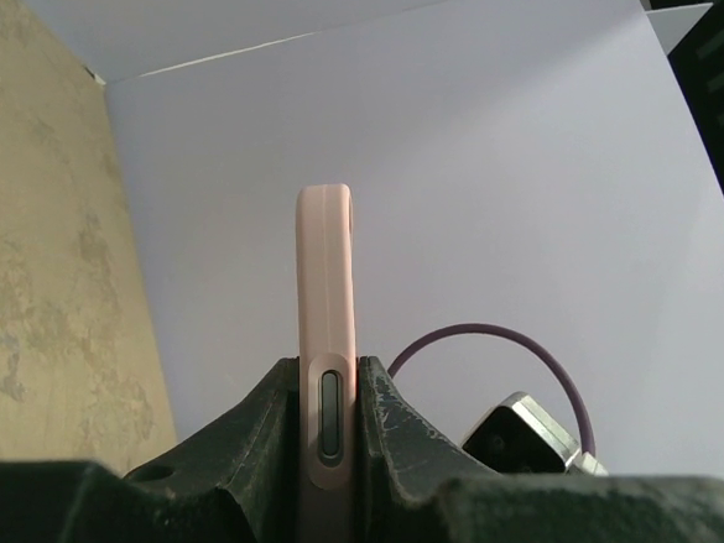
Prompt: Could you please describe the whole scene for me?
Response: A dark gripper holds a slim, pale pink object with rounded ends and an oval slot on its edge. Behind it is a plain pale surface, with a mottled beige area to the left. On the right there is a dark, curved cable beside a black and silver object.

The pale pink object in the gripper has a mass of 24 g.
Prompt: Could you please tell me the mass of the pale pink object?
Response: The pale pink object has a mass of 24 g.

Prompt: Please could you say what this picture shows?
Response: It shows a close-up view of a dark gripper with a pale pink object between its jaws, in front of a plain pale surface with a cable off to the right.

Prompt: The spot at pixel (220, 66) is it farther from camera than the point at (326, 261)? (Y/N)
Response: Y.

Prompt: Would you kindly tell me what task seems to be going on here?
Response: A gripper seems to be holding or moving a slim, pale pink object.

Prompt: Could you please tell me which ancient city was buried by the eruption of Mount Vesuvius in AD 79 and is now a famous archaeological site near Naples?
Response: That city was Pompeii.

